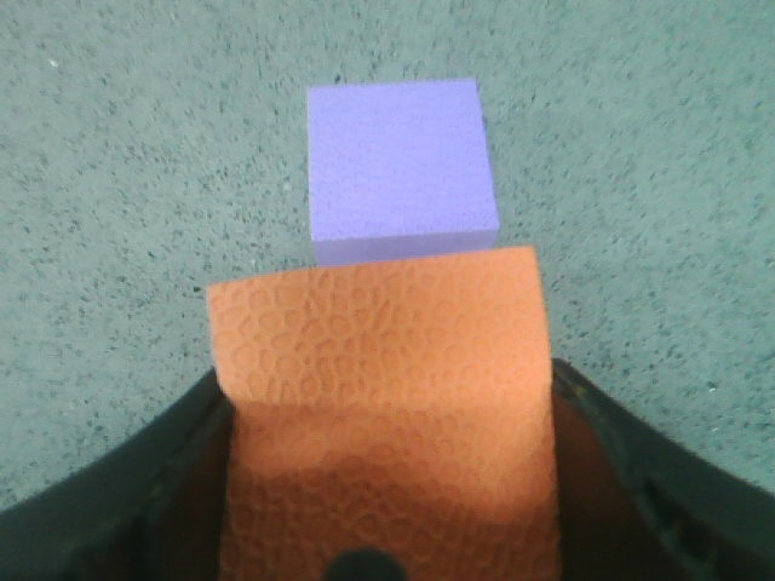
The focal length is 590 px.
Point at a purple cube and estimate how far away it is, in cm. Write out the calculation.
Position in the image: (400, 164)
Opposite edges: (309, 177), (488, 163)
Apparent span = √((488 − 309)² + (177 − 163)²) = 180 px
Physical span ≈ 6.0 cm
Depth = focal length × physical span / apparent span = 590 × 6.0 / 180 = 19.7 cm
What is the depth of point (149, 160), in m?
0.268
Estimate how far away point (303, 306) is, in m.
0.102
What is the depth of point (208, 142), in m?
0.273
